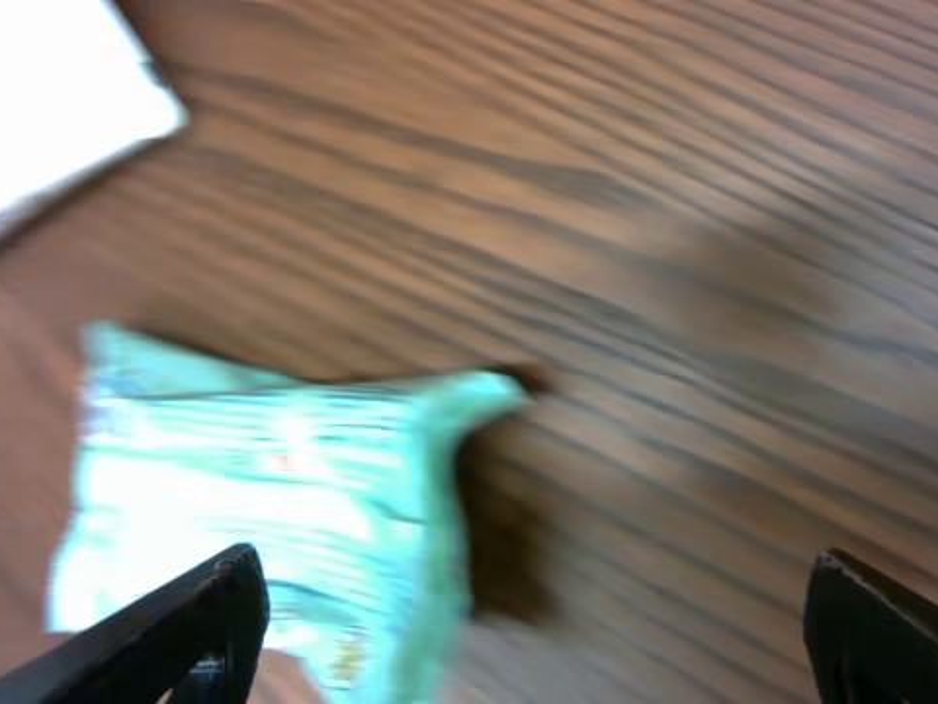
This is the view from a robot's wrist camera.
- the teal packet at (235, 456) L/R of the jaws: Left.
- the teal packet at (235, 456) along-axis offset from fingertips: 4.8 cm.
